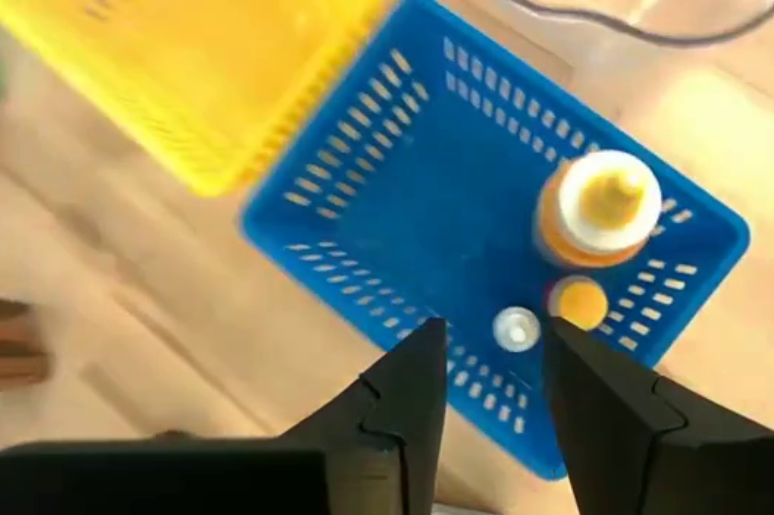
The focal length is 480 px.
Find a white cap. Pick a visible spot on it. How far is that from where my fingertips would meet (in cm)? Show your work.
Where the fingertips would meet: at (504, 343), depth ≈ 10.9 cm
White cap: at (514, 322), depth ≈ 18.2 cm
Forward = object depth − fingertip depth = 18.2 − 10.9 = 7.3 cm
Right of the fingertips ≈ 1.1 cm
Down from the fingertips ≈ 0.4 cm
Straight-line distance = √(forward² + right² + down²) = √(7.3² + 1.1² + 0.4²) = 7.4 cm
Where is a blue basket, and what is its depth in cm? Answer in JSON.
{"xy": [388, 217], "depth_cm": 23.0}
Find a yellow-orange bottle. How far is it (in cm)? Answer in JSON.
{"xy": [599, 197], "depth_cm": 11.9}
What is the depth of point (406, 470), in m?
0.06
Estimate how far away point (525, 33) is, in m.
0.23
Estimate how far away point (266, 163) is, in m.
0.19
